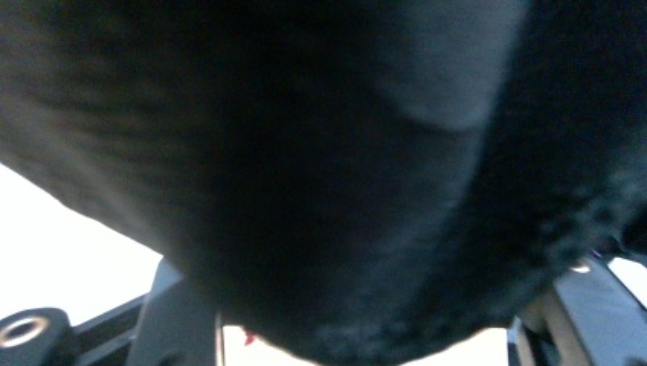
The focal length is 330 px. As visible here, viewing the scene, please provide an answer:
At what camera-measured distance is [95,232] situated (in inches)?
7.57

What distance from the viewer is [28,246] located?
0.571ft

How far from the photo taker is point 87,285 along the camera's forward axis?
6.65 inches

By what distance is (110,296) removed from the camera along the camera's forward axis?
16.8 centimetres

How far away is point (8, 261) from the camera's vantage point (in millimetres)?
166

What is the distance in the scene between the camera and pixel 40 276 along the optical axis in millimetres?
165

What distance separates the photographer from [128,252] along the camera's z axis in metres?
0.190

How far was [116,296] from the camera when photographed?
0.169m
